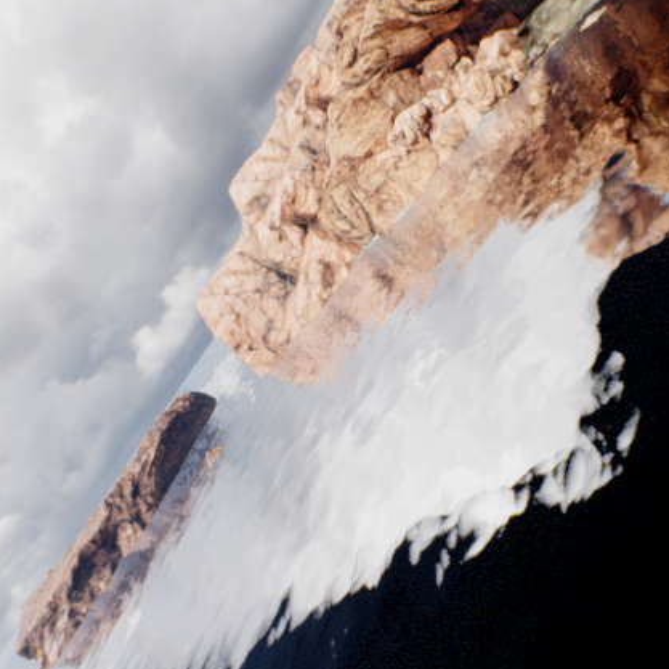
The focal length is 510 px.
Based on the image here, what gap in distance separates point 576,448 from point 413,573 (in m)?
17.0

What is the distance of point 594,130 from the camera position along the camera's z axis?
6253 centimetres

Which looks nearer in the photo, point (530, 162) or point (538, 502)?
point (538, 502)

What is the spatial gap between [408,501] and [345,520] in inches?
433

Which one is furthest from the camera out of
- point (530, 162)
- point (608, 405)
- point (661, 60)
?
point (530, 162)

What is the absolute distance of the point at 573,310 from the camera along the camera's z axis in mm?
44594

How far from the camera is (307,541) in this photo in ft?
201

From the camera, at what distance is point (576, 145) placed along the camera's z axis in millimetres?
64224

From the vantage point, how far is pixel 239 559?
76608mm

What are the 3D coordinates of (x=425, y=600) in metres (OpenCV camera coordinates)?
(7.05, 20.29, 38.43)

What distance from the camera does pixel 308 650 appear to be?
156 feet

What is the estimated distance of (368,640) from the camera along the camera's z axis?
41.2m

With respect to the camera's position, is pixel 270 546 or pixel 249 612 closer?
pixel 249 612

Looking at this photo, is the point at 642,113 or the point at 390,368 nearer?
the point at 642,113

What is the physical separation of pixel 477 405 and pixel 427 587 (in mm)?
17110

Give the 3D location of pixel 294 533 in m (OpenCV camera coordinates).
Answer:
(-5.01, 25.72, 65.78)

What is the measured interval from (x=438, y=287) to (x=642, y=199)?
1252 inches

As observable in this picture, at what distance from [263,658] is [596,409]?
42.6 metres

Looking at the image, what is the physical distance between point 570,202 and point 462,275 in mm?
17099

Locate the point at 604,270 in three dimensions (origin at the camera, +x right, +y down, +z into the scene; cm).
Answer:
(2359, -556, 4434)

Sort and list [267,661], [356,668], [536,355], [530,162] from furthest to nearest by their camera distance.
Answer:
[530,162] → [267,661] → [536,355] → [356,668]

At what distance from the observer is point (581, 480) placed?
3301cm

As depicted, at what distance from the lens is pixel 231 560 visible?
7924 centimetres
